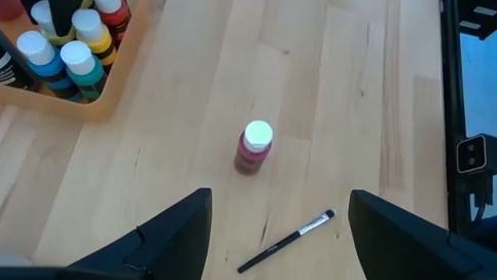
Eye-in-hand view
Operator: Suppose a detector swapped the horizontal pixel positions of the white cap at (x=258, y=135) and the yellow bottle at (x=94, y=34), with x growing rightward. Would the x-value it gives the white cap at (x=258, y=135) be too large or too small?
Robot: too small
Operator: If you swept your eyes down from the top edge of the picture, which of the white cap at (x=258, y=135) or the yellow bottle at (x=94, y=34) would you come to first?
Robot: the yellow bottle
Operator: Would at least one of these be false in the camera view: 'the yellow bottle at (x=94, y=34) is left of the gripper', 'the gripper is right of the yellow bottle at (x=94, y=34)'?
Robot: no
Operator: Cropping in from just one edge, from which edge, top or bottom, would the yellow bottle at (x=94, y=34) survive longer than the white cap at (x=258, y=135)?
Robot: bottom
